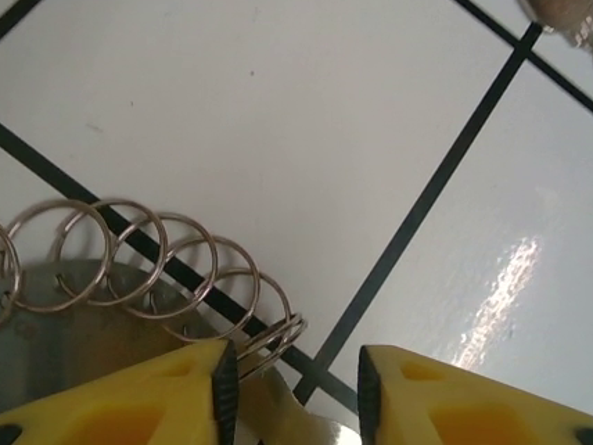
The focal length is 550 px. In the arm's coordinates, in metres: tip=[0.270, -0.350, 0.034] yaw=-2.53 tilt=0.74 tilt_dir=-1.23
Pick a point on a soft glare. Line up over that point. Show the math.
Soft glare: at (507, 277)
Where the gripper would land: (270, 357)
Offset right in the picture ≈ 0.058 m
Offset up in the picture ≈ 0.017 m
Picture right, in the arm's axes = (cos(yaw), sin(yaw)) = (cos(-2.53), sin(-2.53)) = (-0.819, -0.574)
Picture up, in the arm's axes = (-sin(yaw), cos(yaw)) = (0.574, -0.819)
Move = offset right × picture right + offset up × picture up = 0.058 × (-0.819, -0.574) + 0.017 × (0.574, -0.819) = (-0.038, -0.047) m
Goal = tip + move = (0.270, -0.350) + (-0.038, -0.047) = (0.232, -0.397) m
Distance to move = √((-0.038)² + (-0.047)²) = 0.060 m
Lined up already (within 0.02 m)? 0.060 ≥ 0.02, so no
